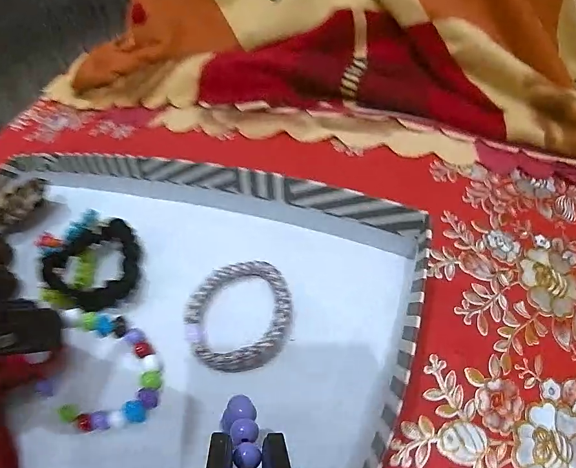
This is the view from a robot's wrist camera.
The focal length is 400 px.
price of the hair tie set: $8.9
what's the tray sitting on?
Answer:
it's sitting on a red cloth with a floral pattern.
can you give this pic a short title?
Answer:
hair ties and beads in a tray
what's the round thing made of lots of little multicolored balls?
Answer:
a beaded bracelet
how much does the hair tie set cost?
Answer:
the hair tie set costs $8.9.
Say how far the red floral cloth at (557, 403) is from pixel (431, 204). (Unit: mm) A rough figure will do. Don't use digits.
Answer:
one hundred forty-nine millimetres
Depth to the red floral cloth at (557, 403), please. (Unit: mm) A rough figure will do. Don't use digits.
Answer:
one hundred sixty-two millimetres
